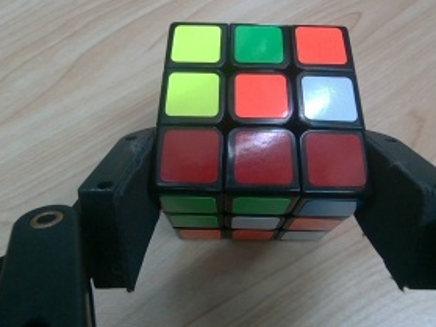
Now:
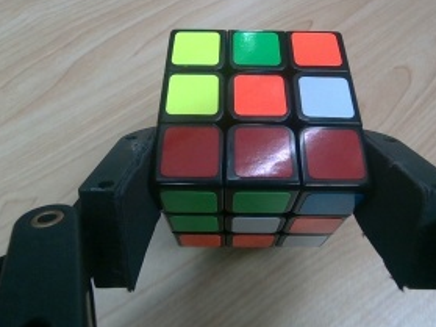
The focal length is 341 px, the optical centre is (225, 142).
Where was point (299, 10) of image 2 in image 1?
out of view
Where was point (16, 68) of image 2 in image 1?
[14, 60]
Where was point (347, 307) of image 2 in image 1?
out of view
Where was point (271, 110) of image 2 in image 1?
moved
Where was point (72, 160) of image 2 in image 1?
[74, 175]
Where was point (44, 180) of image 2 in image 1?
[40, 199]
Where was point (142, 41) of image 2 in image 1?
[160, 32]
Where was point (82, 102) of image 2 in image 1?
[87, 104]
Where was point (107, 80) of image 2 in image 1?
[117, 78]
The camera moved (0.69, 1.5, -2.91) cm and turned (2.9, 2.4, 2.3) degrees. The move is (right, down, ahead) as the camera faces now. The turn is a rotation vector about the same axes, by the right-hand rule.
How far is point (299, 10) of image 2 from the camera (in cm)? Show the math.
In image 1: out of view, so can't triangulate
Estimated depth: about 22.6 cm
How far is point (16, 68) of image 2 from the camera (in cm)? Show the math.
In image 1: (14, 60)
Lens distortion: small
Corrected for the turn = (14, 60) rotated by (-2.9, -2.4, -2.3) degrees = (-7, 85)
Shift in x = -7 - 16 = -23 px
Pixels from centre = -7 - 225 = -232 px
Depth = (focal length * move right - pixels from centre * move ahead) / shift = (341 * 0.69 - (-232) * (-2.91)) / (-23) = (235.29 - 675.12) / (-23) = -439.83 / (-23) = 19.1 cm
